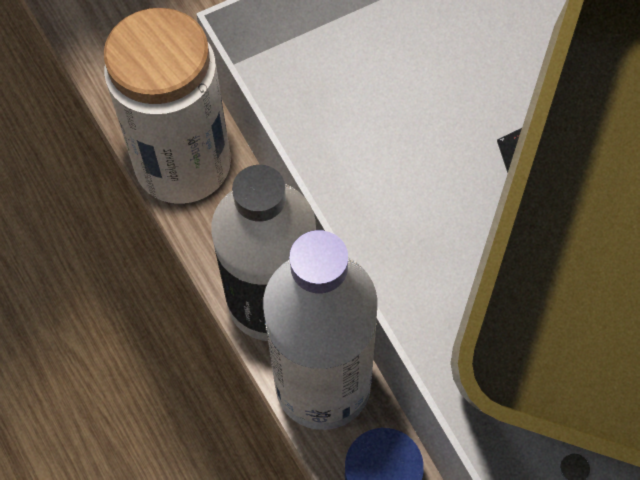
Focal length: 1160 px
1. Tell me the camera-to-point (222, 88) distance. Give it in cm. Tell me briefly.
Looks like 85.0 centimeters.
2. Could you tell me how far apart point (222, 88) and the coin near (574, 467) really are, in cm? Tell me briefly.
I'd say 36.3 centimeters.
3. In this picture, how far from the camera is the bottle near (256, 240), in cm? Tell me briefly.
Close to 67.4 centimeters.
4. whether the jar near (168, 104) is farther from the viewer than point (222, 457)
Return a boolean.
False
